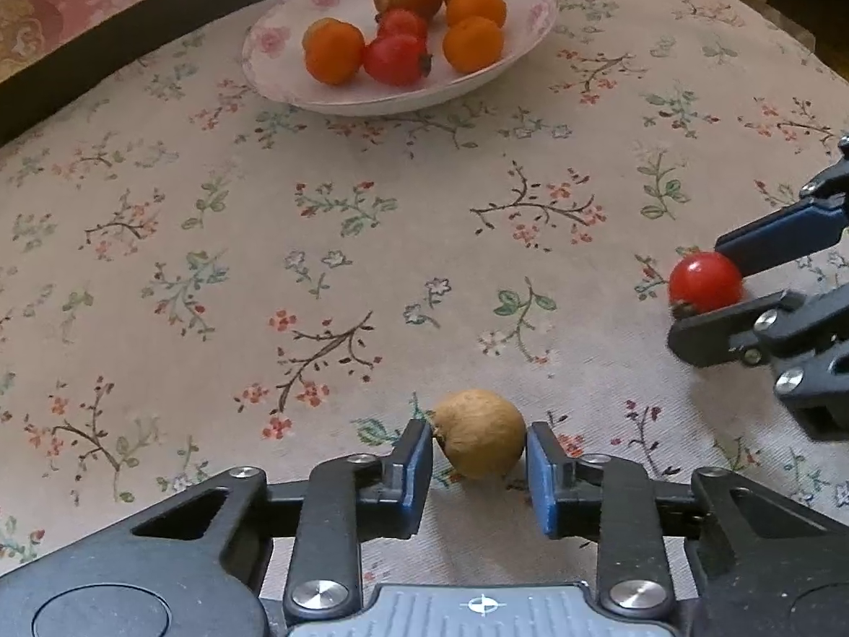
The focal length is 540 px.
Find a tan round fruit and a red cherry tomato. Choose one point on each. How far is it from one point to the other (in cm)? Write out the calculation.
Tan round fruit: pixel (481, 430), depth ≈ 15.2 cm
Red cherry tomato: pixel (706, 280), depth ≈ 17.5 cm
Offset across the image ≈ 8.9 cm
Depth offset = 17.5 - 15.2 = 2.3 cm
Straight-line distance = sqrt(offset across the image^2 + depth offset^2) = sqrt(8.9^2 + 2.3^2) = 9.2 cm
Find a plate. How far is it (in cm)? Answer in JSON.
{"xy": [273, 55], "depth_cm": 27.8}
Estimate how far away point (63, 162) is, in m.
0.281
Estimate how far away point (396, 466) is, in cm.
11.6
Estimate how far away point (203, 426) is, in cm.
18.2
